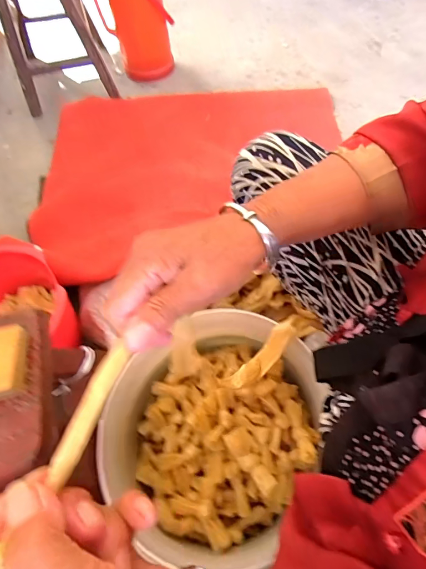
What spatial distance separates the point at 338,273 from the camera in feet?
1.26

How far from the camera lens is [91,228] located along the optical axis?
0.79 meters

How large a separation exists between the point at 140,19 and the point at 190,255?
3.791ft

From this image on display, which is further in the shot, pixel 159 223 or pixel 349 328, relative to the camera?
pixel 159 223

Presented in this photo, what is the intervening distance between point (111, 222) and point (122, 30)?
0.71 meters

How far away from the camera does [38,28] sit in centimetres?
118.4

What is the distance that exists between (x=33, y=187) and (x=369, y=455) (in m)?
1.01

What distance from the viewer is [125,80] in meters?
1.13

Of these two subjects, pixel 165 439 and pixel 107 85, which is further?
pixel 107 85

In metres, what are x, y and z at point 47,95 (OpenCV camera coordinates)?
(-0.518, -0.605, 1.153)

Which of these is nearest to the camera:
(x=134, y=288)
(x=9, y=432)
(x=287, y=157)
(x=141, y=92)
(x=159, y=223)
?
(x=134, y=288)

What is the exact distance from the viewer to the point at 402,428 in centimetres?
23.4

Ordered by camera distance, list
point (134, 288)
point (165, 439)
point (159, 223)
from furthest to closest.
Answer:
point (159, 223), point (165, 439), point (134, 288)

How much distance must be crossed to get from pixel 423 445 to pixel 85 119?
1.06m

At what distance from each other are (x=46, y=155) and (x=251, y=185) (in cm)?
89.2

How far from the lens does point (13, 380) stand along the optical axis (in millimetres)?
267

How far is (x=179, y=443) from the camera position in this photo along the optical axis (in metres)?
0.48

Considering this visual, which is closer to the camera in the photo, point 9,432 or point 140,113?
point 9,432

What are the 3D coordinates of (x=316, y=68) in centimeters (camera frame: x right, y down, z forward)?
(36.0, -75.2, 116.8)

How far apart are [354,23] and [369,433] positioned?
1.59 meters

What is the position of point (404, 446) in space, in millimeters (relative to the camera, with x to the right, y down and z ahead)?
(123, 102, 234)

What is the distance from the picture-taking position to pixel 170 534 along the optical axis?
448 mm

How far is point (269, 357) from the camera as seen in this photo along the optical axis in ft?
1.49
